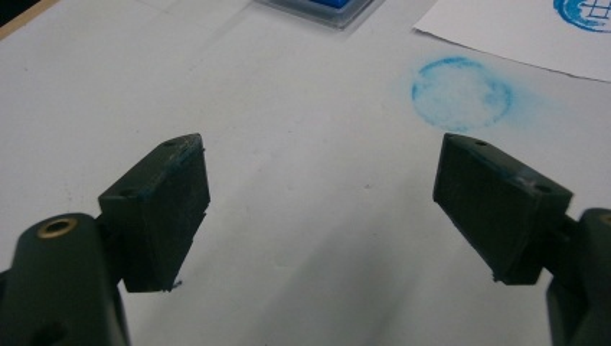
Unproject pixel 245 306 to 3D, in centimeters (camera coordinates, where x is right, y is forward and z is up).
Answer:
(-2.4, 12.6, -5.4)

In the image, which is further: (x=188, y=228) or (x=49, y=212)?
(x=49, y=212)

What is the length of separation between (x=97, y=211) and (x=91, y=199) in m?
0.010

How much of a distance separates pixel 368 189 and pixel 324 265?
0.039 meters

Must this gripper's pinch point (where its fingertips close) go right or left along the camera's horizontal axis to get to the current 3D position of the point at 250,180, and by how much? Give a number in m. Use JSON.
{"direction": "left", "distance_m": 0.033}

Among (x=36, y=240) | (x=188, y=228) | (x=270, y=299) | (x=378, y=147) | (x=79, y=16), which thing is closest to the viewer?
(x=36, y=240)

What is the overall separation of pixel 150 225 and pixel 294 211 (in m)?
0.078

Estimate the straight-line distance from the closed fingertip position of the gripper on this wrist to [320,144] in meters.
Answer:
0.051

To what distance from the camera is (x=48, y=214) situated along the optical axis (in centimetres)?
17.5

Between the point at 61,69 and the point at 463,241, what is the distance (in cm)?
31.2

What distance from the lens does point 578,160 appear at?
126 mm

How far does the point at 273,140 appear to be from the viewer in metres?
0.166

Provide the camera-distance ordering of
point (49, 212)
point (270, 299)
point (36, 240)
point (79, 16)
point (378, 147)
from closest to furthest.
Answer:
point (36, 240)
point (270, 299)
point (378, 147)
point (49, 212)
point (79, 16)

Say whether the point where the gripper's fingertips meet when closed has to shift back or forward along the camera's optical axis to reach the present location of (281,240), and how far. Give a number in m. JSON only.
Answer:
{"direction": "forward", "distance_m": 0.029}

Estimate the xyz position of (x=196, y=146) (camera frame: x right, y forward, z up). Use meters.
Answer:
(-0.034, 0.097, 0.008)

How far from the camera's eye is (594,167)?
4.85 inches

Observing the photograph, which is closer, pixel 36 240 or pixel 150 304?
pixel 36 240

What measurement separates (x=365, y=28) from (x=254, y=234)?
5.67 inches

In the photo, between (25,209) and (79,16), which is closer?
(25,209)

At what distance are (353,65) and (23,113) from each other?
245mm

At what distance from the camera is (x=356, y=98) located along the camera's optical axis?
16.8cm

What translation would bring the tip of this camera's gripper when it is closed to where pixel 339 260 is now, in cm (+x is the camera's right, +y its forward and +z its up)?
(0.9, 1.9, -4.0)

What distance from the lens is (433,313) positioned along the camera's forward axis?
0.110 metres

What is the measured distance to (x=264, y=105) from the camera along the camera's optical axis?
0.592ft

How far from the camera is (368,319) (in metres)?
0.114

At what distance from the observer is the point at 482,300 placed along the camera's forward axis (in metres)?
0.109

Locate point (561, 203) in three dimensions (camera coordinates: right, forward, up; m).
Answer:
(0.055, 0.067, -0.007)
